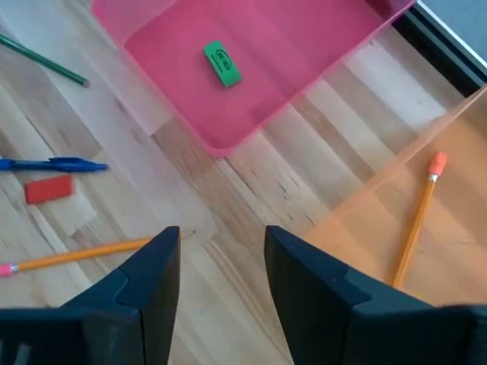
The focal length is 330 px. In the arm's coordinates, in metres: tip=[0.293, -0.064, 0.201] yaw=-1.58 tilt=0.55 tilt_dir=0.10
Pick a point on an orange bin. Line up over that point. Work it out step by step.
Orange bin: pixel (432, 244)
Spot straight below the gripper: (221, 244)
Gap right in the image ≈ 0.201 m
Gap up in the image ≈ 0.001 m
Image right, in the arm's axes = (cos(yaw), sin(yaw)) = (cos(-1.58), sin(-1.58)) = (-0.009, -1.000)
Image up, in the arm's axes = (-sin(yaw), cos(yaw)) = (1.000, -0.009)
Move = gap right × image right + gap up × image up = 0.201 × (-0.009, -1.000) + 0.001 × (1.000, -0.009) = (-0.001, -0.201) m
Target = tip + move = (0.293, -0.064) + (-0.001, -0.201) = (0.292, -0.265) m
Distance to move = √((-0.001)² + (-0.201)²) = 0.201 m
Lined up to begin with (within 0.02 m)? 0.201 ≥ 0.02, so no
